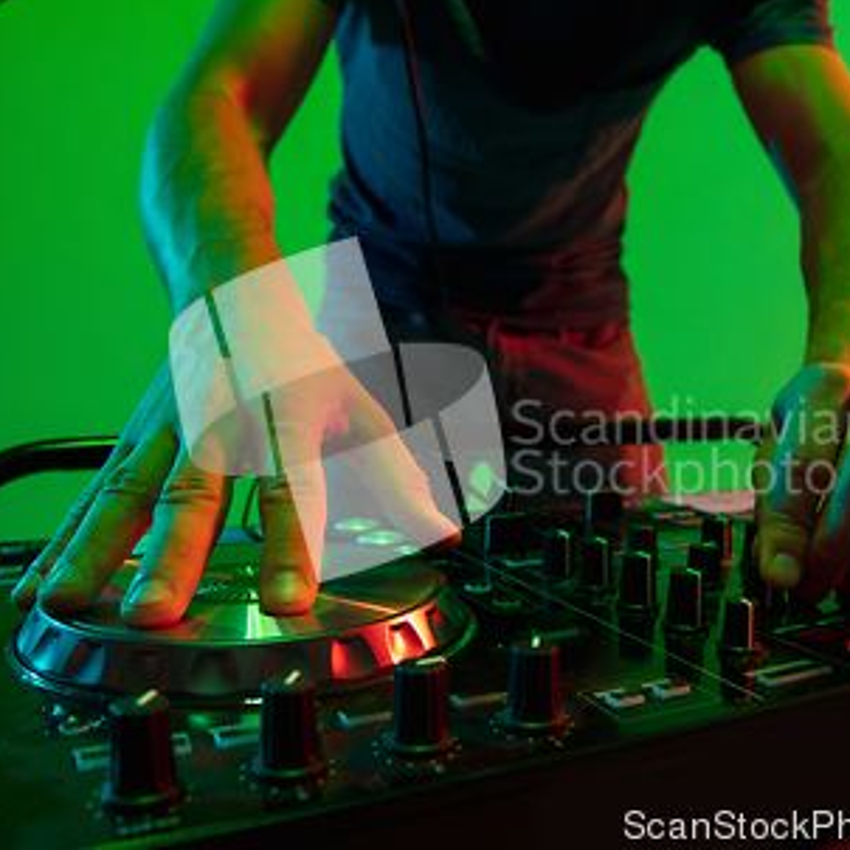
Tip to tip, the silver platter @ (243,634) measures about 6.0 inches.
